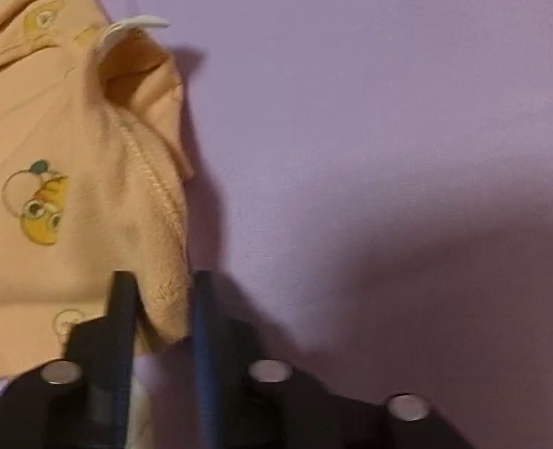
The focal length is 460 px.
depth margin the surface at (81, 38) over the surface at (481, 402) ... 6.6 cm
depth of the surface at (347, 357) ... 11.3 cm
the surface at (435, 193) camera distance ... 11.8 cm
est. distance the surface at (367, 115) to the surface at (347, 427) ... 8.6 cm
lens-to-surface at (367, 115) distance ... 12.9 cm
the surface at (413, 99) vs the surface at (347, 427) nearer ... The surface at (347, 427)
real distance the surface at (413, 99) to the surface at (435, 193) ... 2.9 cm
